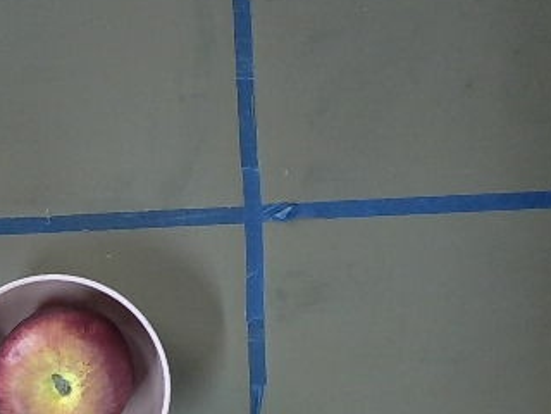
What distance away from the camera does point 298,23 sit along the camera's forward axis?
17.63 inches

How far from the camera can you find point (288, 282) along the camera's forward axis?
18.08 inches

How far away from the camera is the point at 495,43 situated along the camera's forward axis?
454mm

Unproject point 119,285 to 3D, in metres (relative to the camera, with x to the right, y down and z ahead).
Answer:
(-0.090, 0.045, 0.456)

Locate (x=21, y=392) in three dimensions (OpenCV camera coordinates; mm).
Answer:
(-128, 94, 391)

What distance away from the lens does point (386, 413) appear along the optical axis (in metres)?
0.47

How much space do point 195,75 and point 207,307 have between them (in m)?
0.13

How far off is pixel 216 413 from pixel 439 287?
149 mm

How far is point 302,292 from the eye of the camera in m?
0.46

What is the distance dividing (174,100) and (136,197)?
0.06m

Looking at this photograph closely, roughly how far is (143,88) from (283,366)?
0.583 ft

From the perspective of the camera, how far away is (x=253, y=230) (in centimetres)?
45.6

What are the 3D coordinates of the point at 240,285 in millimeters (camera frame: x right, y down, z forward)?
(-20, 45, 459)

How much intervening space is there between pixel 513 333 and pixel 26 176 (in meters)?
0.29

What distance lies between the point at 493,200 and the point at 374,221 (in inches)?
2.63

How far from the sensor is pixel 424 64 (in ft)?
1.49

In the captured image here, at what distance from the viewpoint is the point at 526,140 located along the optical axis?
46.0 centimetres

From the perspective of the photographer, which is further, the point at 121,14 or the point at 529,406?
the point at 529,406

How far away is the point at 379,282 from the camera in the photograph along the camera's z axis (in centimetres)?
46.1
